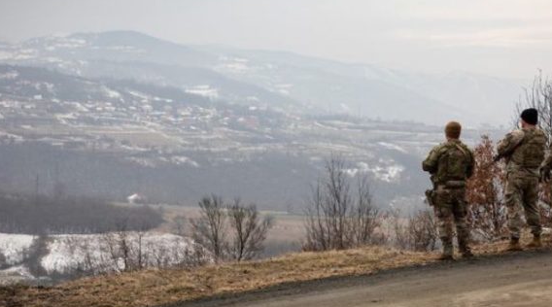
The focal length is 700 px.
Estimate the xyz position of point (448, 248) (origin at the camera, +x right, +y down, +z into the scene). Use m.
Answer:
(2.98, 1.64, 11.97)

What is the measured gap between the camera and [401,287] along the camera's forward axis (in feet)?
33.1

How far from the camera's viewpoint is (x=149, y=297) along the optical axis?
10.7 m

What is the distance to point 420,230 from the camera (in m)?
42.3

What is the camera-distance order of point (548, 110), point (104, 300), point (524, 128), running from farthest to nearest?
point (548, 110) > point (524, 128) > point (104, 300)

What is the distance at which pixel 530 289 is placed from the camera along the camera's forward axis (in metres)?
9.30

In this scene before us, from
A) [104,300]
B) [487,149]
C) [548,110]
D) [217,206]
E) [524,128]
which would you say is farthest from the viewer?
[217,206]

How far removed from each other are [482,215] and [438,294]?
30.6 meters

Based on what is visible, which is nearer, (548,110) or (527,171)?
(527,171)

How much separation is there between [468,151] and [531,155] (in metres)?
1.35

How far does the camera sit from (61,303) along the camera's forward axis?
34.3ft

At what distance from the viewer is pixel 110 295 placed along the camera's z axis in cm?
1087

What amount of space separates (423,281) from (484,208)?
29.6 m

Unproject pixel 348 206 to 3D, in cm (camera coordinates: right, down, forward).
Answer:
(477, 349, 4602)

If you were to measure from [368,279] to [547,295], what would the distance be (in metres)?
2.88

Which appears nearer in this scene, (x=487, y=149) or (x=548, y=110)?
(x=548, y=110)

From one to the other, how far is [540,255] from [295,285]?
4248mm

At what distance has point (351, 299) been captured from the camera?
955 centimetres

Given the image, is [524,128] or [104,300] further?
[524,128]

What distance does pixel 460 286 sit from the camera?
979 centimetres

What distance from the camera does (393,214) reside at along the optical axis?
52380 millimetres

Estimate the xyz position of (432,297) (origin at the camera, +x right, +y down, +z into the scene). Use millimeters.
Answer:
(2092, 1925, 9244)

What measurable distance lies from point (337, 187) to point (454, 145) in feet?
104
